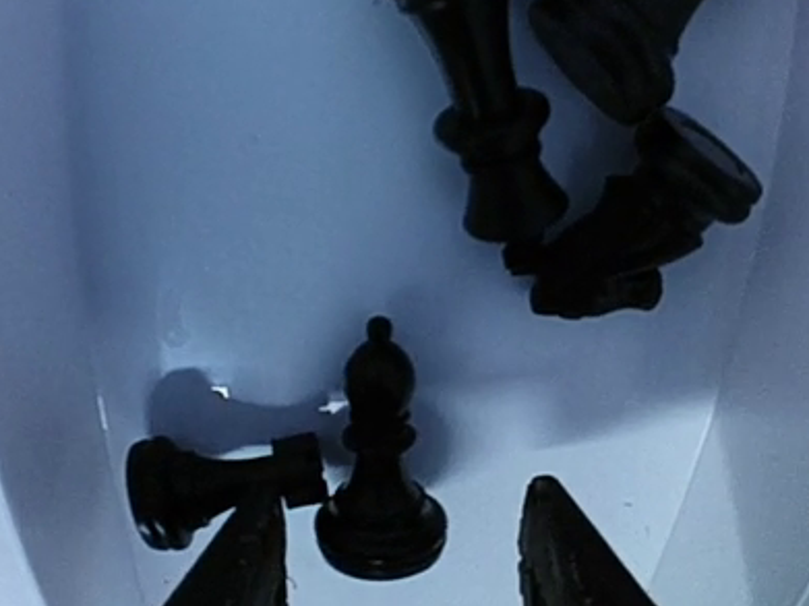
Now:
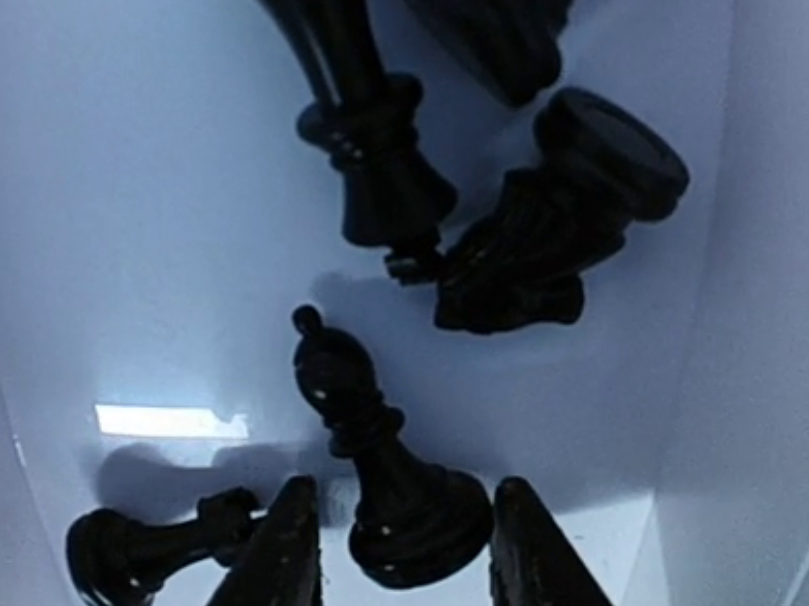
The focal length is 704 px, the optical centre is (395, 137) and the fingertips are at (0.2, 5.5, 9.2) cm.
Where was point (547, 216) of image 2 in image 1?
[642, 216]
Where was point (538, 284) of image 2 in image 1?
[626, 275]
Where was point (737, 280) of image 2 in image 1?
[789, 271]
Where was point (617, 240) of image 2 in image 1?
[697, 239]
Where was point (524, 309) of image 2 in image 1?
[612, 297]
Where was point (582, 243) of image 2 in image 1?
[669, 241]
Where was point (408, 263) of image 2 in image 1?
[519, 256]
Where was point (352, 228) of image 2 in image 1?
[474, 223]
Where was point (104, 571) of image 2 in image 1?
[171, 499]
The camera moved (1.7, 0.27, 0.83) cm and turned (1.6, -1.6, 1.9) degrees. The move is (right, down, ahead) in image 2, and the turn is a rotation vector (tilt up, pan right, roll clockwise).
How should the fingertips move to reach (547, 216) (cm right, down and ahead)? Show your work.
Same point in image 1: (642, 216)
Lens distortion: too large to triangulate
Depth ≈ 7.3 cm
Right of the camera = (x − centre x) × depth / focal length = (547 − 395) × 7.3 / 704 = 1.6 cm
Down from the camera = (y − centre y) × depth / focal length = (216 − 137) × 7.3 / 704 = 0.8 cm
From the fingertips = (right, down, depth) − fingertips = (1.6, 0.8, 7.3) − (0.2, 5.5, 9.2) = (1.4, -4.7, -1.9) cm
Between the fingers? no
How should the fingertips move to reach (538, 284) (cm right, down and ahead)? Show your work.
Same point in image 1: (626, 275)
Lens distortion: too large to triangulate
Depth ≈ 7.7 cm
Right of the camera = (x − centre x) × depth / focal length = (538 − 395) × 7.7 / 704 = 1.6 cm
Down from the camera = (y − centre y) × depth / focal length = (284 − 137) × 7.7 / 704 = 1.6 cm
From the fingertips = (right, down, depth) − fingertips = (1.6, 1.6, 7.7) − (0.2, 5.5, 9.2) = (1.4, -3.9, -1.5) cm
Between the fingers? no
